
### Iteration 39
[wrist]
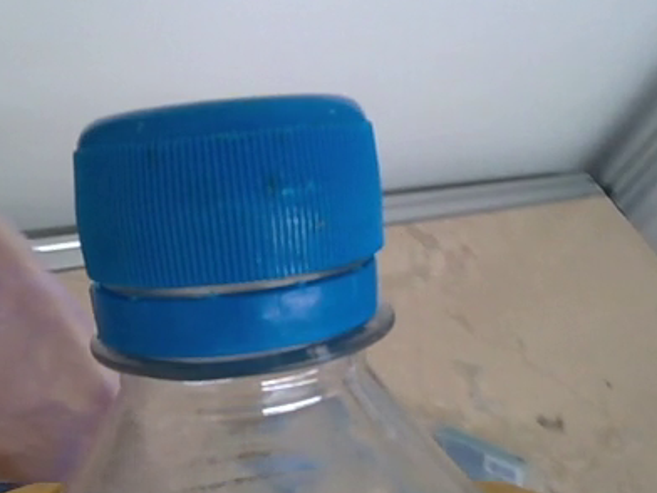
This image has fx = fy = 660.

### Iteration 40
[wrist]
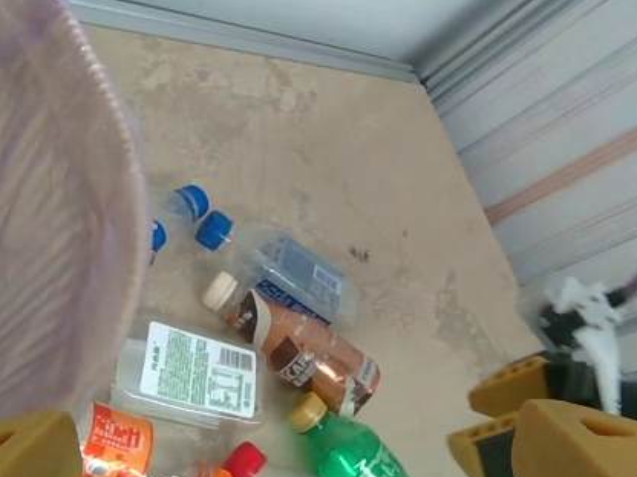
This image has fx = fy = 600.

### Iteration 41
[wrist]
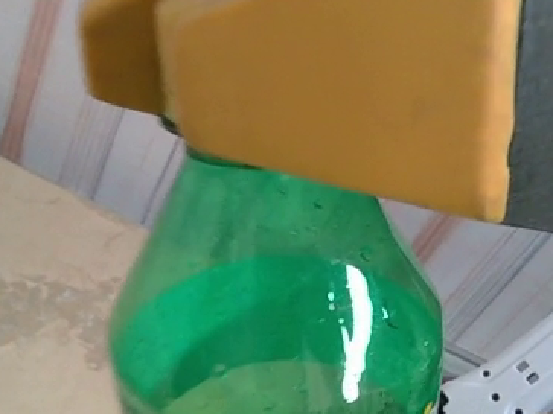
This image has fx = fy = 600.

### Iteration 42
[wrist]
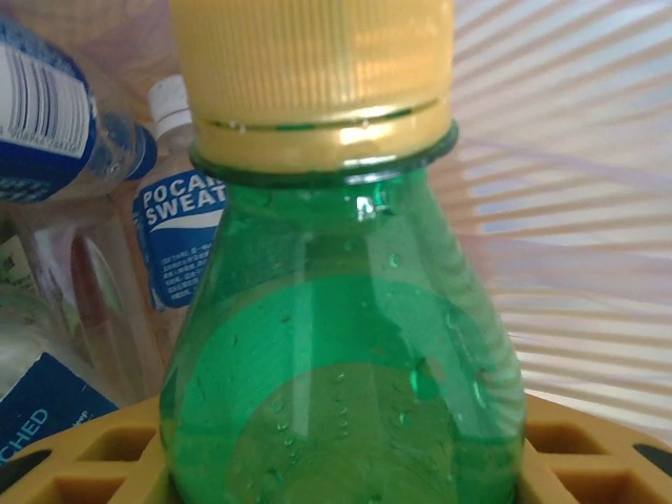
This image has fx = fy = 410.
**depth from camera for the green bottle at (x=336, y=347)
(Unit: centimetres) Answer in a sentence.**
Relative to the camera, the green bottle at (x=336, y=347) sits at a depth of 5.4 centimetres.

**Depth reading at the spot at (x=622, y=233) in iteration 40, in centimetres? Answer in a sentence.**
The spot at (x=622, y=233) in iteration 40 sits 85.6 centimetres from the camera.

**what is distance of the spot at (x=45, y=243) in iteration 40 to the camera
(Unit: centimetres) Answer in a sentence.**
Judging by eye, the spot at (x=45, y=243) in iteration 40 is 17.2 centimetres from the camera.

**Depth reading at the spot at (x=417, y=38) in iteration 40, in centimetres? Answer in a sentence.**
The range from the camera to the spot at (x=417, y=38) in iteration 40 is 100.8 centimetres.

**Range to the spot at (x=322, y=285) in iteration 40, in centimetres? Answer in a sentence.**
The estimated depth of the spot at (x=322, y=285) in iteration 40 from the camera is 53.7 centimetres.

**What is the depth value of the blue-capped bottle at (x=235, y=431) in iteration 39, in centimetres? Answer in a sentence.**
From the lens, the blue-capped bottle at (x=235, y=431) in iteration 39 is about 6.1 centimetres away.

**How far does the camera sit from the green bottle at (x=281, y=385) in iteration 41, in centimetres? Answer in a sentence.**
The green bottle at (x=281, y=385) in iteration 41 appears at a camera distance of 8.9 centimetres.

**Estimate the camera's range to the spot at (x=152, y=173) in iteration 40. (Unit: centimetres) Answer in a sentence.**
From the lens, the spot at (x=152, y=173) in iteration 40 is about 53.2 centimetres away.

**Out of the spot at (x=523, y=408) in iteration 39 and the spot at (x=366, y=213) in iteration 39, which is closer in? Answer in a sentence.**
The nearer to the camera, of the spot at (x=523, y=408) in iteration 39 and the spot at (x=366, y=213) in iteration 39, is the spot at (x=366, y=213) in iteration 39.

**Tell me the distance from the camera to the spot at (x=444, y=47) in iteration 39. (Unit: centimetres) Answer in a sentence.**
The spot at (x=444, y=47) in iteration 39 appears at a camera distance of 72.6 centimetres.

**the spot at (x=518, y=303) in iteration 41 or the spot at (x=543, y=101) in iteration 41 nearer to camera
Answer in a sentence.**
When the spot at (x=518, y=303) in iteration 41 and the spot at (x=543, y=101) in iteration 41 are compared by distance to the camera, the closer is the spot at (x=543, y=101) in iteration 41.

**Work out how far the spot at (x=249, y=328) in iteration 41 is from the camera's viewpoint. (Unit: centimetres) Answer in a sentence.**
Judging by eye, the spot at (x=249, y=328) in iteration 41 is 9.0 centimetres from the camera.

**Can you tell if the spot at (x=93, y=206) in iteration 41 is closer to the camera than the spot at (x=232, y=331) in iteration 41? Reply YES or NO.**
NO.

